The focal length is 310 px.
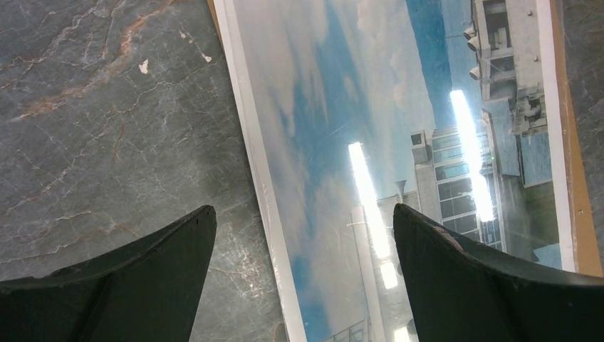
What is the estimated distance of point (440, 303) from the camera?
3.78 inches

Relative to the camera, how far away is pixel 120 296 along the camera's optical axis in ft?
0.236

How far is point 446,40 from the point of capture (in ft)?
0.883

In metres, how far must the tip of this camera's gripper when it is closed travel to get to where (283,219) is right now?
0.115

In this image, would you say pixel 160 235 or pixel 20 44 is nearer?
pixel 160 235

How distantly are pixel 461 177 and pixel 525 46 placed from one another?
136mm

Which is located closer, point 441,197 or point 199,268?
point 199,268

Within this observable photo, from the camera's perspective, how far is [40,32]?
22.0cm

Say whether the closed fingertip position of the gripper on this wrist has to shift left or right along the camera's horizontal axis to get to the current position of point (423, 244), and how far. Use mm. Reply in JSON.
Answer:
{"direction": "right", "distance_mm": 43}

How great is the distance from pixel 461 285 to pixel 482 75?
25.9 centimetres

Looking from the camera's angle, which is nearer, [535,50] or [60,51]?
[60,51]

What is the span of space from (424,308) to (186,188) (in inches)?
7.81

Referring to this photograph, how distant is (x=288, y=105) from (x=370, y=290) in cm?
18.0

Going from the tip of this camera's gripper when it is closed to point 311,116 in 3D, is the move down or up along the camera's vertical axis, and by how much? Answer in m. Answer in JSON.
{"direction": "up", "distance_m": 0.065}

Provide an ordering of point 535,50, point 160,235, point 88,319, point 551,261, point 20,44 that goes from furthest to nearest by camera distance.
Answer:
point 551,261 → point 535,50 → point 20,44 → point 160,235 → point 88,319

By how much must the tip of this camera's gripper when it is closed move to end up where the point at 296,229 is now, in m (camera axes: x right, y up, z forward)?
(-0.007, -0.031, 0.114)

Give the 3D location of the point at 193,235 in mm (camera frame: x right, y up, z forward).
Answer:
(-43, -24, 117)

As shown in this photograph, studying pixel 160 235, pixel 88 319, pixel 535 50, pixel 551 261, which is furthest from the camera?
pixel 551 261

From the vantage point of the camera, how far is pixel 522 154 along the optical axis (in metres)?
0.295

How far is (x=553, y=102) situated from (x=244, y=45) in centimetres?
29.6

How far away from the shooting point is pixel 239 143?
0.252 m

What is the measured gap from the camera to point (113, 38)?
9.01 inches

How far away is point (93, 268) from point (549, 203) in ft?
1.233

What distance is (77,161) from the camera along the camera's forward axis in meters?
0.233

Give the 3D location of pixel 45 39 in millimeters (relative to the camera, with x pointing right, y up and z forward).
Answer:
(-189, 96, 221)

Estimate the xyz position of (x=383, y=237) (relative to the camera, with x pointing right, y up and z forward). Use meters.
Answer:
(0.069, -0.059, 0.276)

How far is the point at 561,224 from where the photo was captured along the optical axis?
1.019 feet
